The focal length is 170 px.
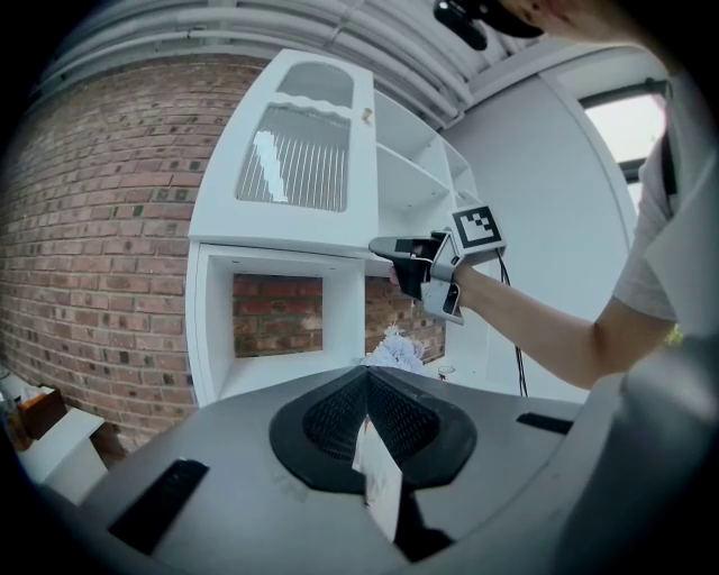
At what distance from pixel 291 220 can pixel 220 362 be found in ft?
0.940

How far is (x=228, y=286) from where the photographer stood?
356mm

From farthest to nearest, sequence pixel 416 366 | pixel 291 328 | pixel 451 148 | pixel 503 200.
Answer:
pixel 503 200, pixel 451 148, pixel 291 328, pixel 416 366

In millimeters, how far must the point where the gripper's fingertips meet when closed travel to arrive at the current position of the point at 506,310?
199

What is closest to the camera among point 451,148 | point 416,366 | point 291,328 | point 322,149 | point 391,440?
point 391,440

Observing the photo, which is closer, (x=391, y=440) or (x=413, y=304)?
(x=391, y=440)

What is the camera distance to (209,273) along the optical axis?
0.205 meters

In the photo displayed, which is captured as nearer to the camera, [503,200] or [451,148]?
[451,148]

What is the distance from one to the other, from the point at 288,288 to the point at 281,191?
34.7cm

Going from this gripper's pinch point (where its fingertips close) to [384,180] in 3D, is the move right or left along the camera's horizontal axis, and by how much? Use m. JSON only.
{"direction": "right", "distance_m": 0.068}

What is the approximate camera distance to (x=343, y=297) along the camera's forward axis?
375 millimetres

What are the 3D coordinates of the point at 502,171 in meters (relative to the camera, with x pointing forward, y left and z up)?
(0.800, -0.930, 0.758)

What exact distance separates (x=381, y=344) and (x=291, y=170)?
330 mm

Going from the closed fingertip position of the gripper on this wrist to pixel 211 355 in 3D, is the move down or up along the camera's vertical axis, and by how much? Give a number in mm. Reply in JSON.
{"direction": "down", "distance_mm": 55}

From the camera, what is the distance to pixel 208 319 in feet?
0.658

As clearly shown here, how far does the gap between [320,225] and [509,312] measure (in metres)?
0.309

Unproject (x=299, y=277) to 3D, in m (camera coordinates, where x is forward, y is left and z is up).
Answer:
(0.544, 0.209, 0.025)

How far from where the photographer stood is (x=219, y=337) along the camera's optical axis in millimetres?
257

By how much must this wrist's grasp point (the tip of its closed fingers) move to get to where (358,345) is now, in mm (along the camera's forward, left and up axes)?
(203, 14, -61)

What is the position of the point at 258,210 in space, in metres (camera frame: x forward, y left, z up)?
(0.219, 0.155, 0.112)

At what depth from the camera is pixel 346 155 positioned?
300 mm

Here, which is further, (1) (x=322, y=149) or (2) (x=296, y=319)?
(2) (x=296, y=319)

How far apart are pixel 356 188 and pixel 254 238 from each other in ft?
0.682

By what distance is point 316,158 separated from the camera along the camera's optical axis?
0.886ft

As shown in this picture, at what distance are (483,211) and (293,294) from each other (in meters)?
0.534

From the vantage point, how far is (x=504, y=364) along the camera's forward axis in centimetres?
62.6

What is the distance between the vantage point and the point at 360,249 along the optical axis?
0.304m
